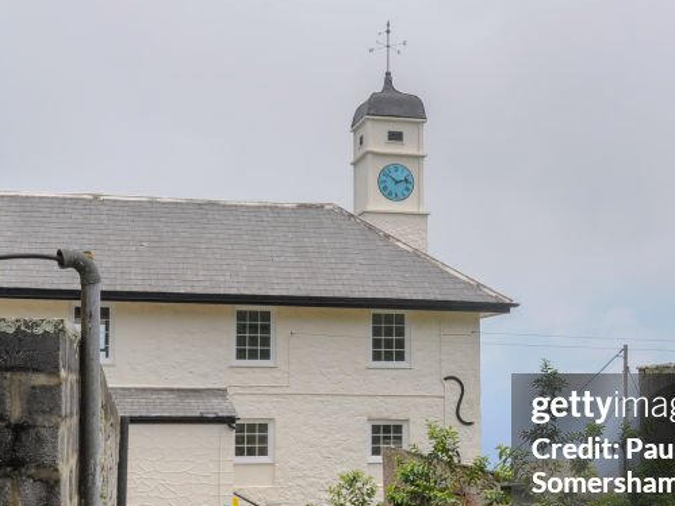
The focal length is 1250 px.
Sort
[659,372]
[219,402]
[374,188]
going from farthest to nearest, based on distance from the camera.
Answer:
1. [374,188]
2. [219,402]
3. [659,372]

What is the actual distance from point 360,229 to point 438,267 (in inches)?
93.9

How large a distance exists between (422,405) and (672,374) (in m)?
17.6

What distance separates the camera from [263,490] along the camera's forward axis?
26.8 meters

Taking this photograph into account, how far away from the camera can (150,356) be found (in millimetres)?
26488

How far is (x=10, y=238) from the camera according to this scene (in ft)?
91.1

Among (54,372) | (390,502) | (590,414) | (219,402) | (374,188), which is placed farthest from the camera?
(374,188)

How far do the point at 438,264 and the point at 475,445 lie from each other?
437 centimetres

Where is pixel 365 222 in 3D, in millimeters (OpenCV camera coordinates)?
(719, -762, 31576)

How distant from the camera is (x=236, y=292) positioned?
2677cm

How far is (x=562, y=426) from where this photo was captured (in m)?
13.3

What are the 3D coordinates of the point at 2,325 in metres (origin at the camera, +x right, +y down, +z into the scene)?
(-1.67, 0.36, 6.29)

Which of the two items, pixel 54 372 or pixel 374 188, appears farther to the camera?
pixel 374 188

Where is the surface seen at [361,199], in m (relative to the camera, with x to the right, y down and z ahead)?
(0.65, -1.42, 33.49)

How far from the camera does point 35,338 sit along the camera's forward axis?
6313mm

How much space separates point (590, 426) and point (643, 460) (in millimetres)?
1313

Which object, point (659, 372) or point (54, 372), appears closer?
point (54, 372)

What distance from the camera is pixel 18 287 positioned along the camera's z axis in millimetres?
25325

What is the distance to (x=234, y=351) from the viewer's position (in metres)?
27.1

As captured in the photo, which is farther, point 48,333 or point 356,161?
point 356,161

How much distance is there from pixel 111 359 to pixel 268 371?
11.0 ft

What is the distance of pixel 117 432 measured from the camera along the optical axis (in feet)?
37.6

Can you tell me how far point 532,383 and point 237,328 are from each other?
17.2 metres
